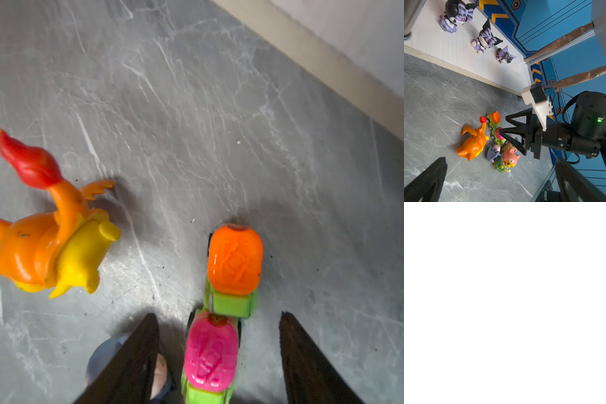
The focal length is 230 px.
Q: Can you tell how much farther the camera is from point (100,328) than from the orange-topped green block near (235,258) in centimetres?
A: 4.8 centimeters
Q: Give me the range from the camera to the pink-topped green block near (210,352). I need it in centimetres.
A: 10.8 centimeters
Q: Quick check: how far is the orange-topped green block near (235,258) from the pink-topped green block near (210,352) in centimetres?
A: 4.4 centimeters
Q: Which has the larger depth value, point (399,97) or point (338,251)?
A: point (338,251)
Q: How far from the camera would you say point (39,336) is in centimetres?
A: 15.8 centimeters
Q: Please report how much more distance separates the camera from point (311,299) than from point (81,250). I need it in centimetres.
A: 2.2 centimeters
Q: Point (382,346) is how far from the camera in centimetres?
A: 12.8 centimeters
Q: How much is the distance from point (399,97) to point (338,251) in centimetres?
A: 8.9 centimeters
